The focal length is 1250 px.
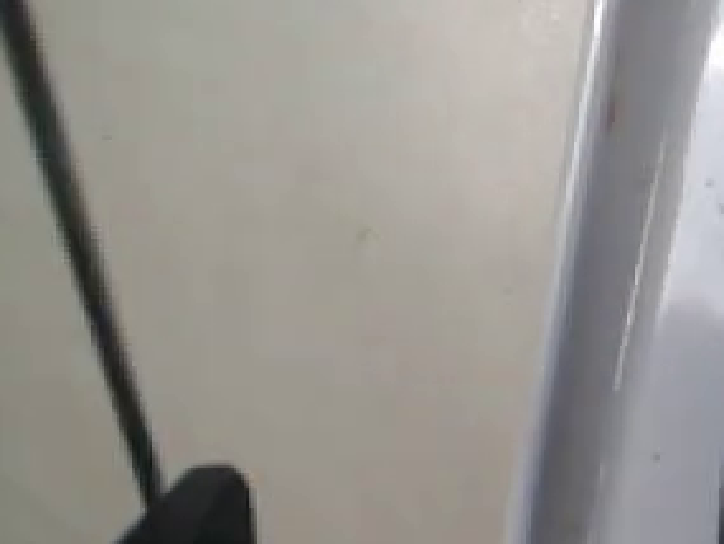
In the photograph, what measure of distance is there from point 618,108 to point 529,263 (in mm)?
45

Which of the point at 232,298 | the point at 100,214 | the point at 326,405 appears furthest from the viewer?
the point at 100,214

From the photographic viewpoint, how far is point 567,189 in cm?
22.3

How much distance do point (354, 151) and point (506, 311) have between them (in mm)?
59

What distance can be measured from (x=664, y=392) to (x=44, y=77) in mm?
273

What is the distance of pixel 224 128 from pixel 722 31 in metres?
0.168

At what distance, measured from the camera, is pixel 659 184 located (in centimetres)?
21.3

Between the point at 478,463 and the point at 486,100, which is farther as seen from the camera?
the point at 478,463

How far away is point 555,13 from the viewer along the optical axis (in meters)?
0.231

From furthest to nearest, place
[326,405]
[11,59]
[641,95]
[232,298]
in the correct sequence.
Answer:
[11,59]
[232,298]
[326,405]
[641,95]

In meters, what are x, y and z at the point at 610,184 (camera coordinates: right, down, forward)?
(0.044, -0.015, 0.218)

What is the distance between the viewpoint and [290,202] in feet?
1.035

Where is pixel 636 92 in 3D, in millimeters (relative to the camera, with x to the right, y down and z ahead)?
(47, -31, 211)

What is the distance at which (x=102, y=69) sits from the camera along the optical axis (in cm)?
39.1

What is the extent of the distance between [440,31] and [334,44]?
39mm

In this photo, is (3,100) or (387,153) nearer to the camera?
(387,153)

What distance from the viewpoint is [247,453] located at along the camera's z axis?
0.353 metres

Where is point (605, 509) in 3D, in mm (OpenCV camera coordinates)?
(47, 45, 239)

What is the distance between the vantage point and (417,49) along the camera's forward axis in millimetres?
265

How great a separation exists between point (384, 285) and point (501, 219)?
0.150 ft

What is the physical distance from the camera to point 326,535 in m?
0.326

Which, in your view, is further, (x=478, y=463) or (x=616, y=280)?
(x=478, y=463)

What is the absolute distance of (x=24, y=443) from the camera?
1.619 feet
